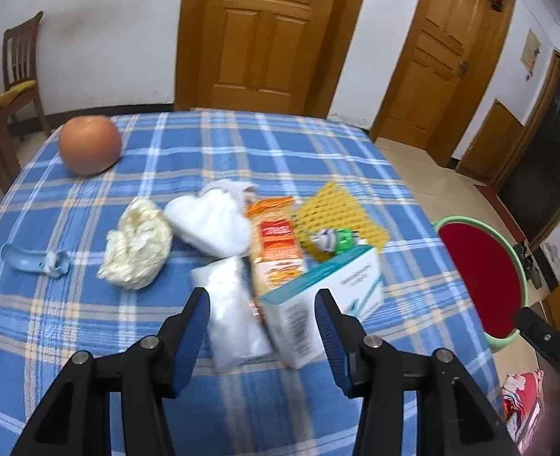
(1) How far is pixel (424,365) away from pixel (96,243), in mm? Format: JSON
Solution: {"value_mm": 230}
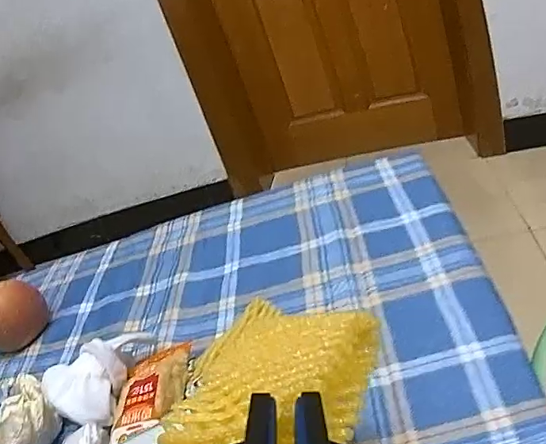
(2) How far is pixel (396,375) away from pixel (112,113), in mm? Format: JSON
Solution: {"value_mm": 1593}
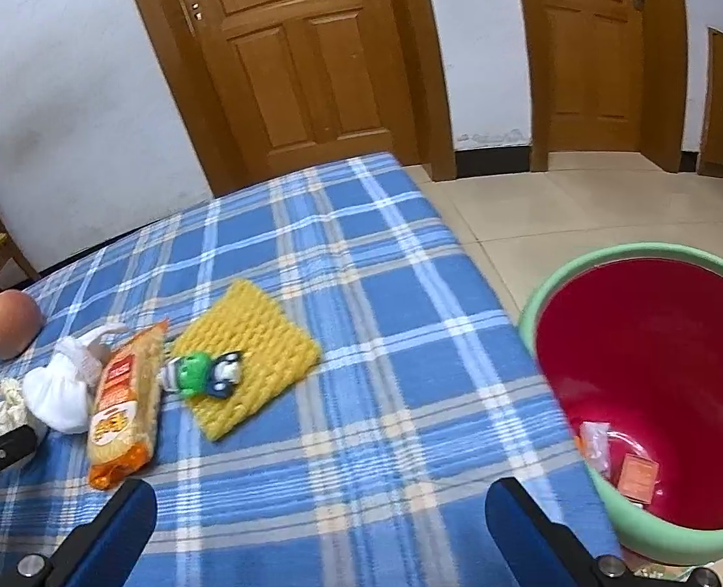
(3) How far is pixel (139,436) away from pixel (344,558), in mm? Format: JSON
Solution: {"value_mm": 117}
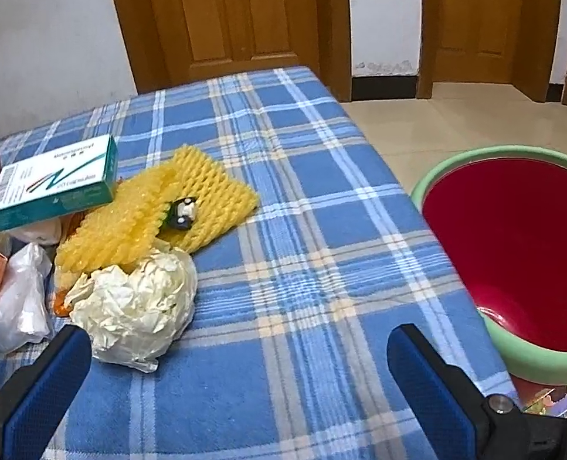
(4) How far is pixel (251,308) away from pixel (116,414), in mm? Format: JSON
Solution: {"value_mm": 89}
